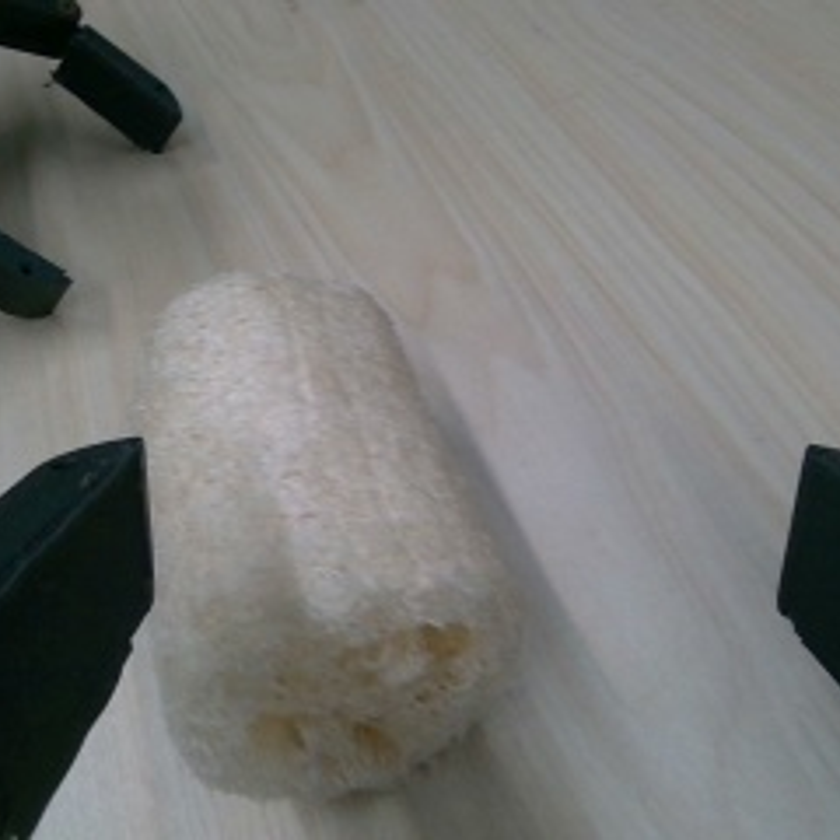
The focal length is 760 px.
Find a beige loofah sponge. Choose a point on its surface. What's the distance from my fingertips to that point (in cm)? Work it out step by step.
Where the fingertips would meet: at (450, 464), depth ≈ 11.2 cm
Beige loofah sponge: at (334, 621), depth ≈ 11.0 cm
Ahead = object depth - fingertip depth = 11.0 - 11.2 = -0.2 cm
Right of the fingertips ≈ -1.7 cm
Down from the fingertips ≈ 2.3 cm
Straight-line distance = √(ahead² + right² + down²) = √((-0.2)² + (-1.7)² + 2.3²) = 2.9 cm
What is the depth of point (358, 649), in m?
0.12
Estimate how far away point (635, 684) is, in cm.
15.9
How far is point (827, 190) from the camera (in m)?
0.24
